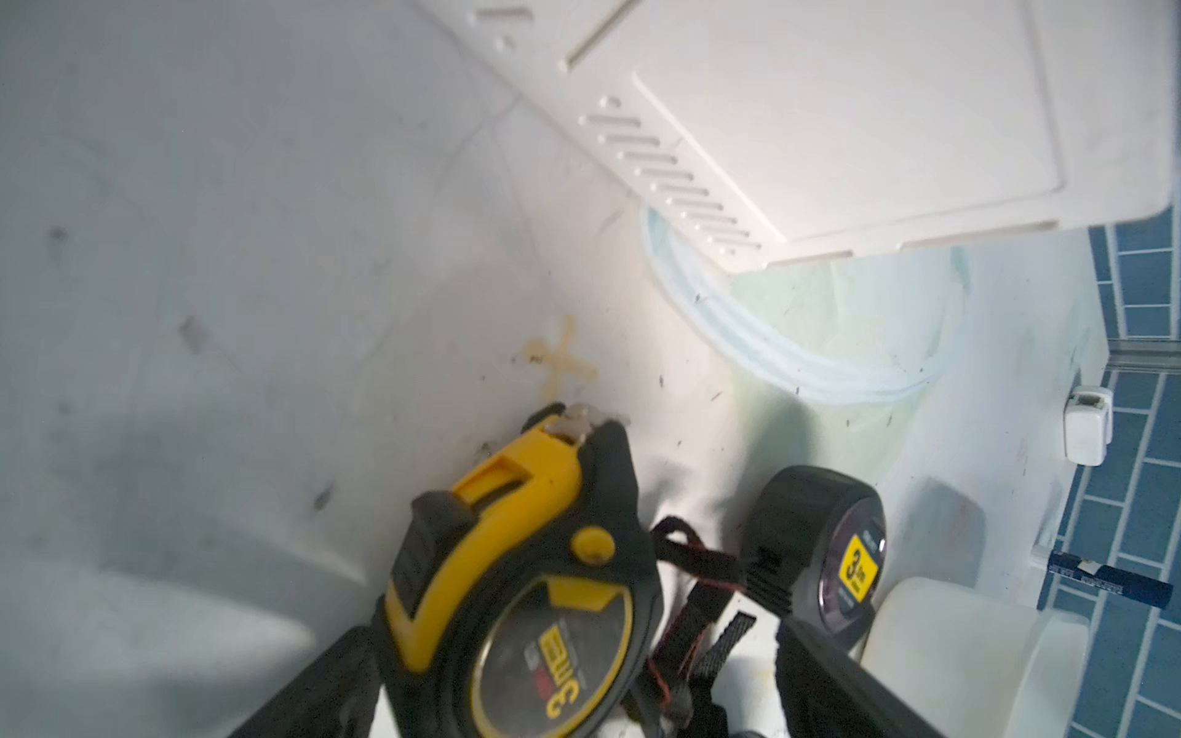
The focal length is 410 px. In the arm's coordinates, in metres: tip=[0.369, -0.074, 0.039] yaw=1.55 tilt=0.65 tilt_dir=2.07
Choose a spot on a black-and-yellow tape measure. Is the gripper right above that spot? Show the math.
Black-and-yellow tape measure: pixel (544, 574)
Spot straight below the gripper: (577, 629)
Gap right in the image ≈ -0.014 m
Gap up in the image ≈ 0.023 m
Image right, in the arm's axes = (cos(yaw), sin(yaw)) = (cos(1.55), sin(1.55)) = (0.021, 1.000)
Image up, in the arm's axes = (-sin(yaw), cos(yaw)) = (-1.000, 0.021)
Move = gap right × image right + gap up × image up = -0.014 × (0.021, 1.000) + 0.023 × (-1.000, 0.021) = (-0.023, -0.014) m
Goal = tip + move = (0.369, -0.074) + (-0.023, -0.014) = (0.346, -0.088) m
Distance to move = √((-0.023)² + (-0.014)²) = 0.027 m
Lined up (within 0.02 m)? 0.027 ≥ 0.02, so no
